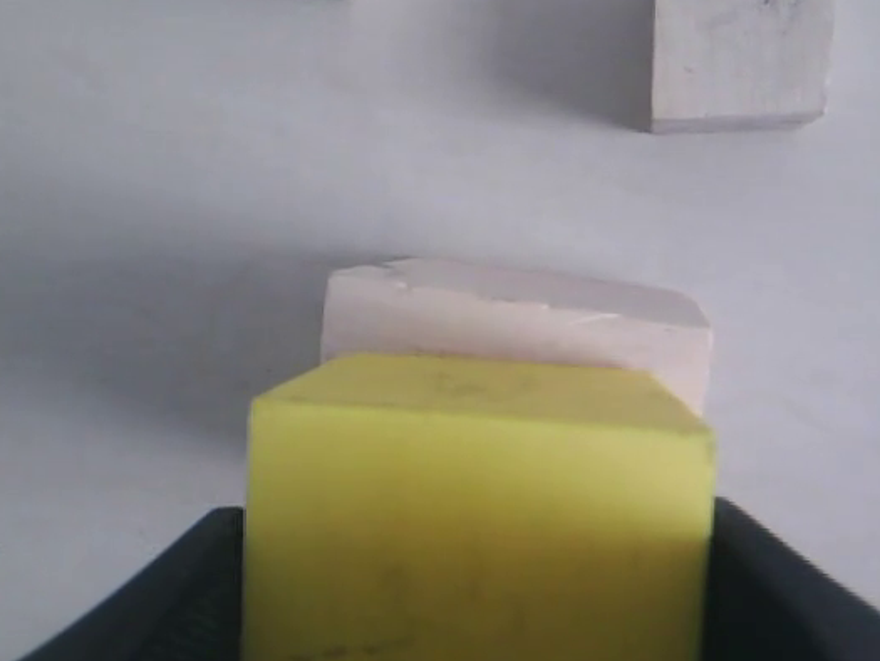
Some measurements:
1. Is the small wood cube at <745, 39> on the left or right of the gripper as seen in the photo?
right
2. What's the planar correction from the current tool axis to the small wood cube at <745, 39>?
right 66 millimeters and up 70 millimeters
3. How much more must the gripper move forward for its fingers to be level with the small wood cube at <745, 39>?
102 millimeters
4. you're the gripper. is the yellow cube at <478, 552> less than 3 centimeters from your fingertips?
yes
